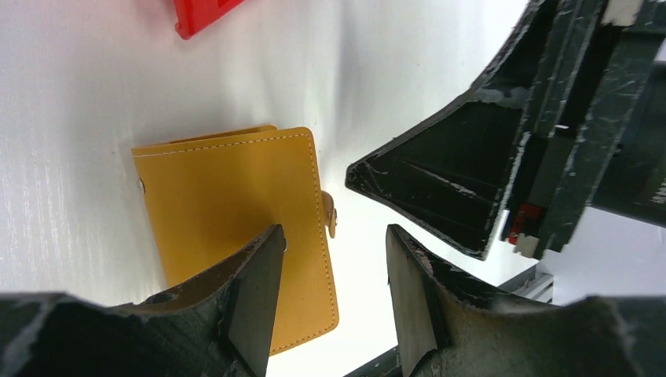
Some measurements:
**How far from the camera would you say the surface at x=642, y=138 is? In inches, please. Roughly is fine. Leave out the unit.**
4

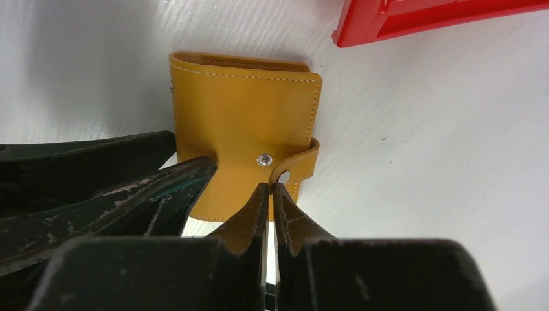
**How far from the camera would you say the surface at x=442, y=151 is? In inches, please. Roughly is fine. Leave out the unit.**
7

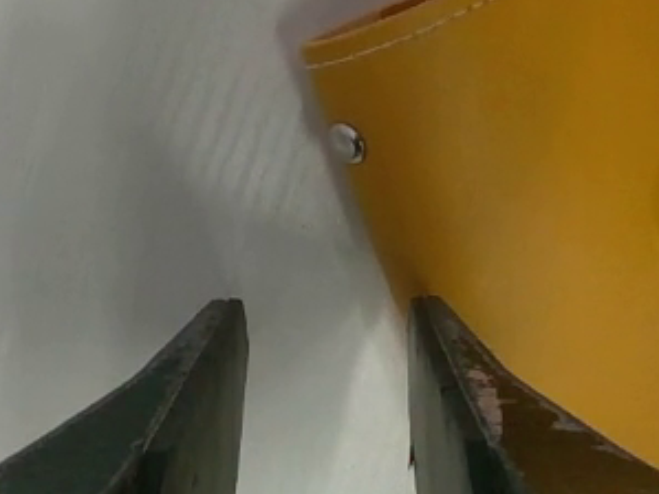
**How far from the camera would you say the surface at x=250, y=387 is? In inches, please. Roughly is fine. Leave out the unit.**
6

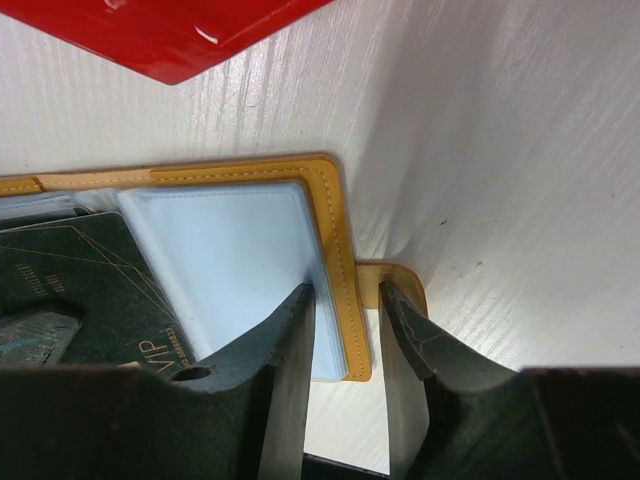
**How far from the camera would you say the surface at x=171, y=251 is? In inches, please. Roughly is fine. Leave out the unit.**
6

